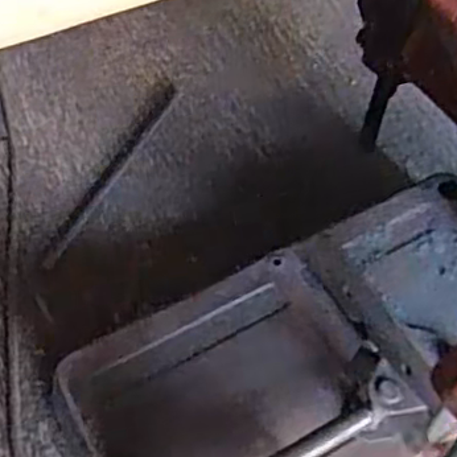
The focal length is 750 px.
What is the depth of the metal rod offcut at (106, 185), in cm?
82.2
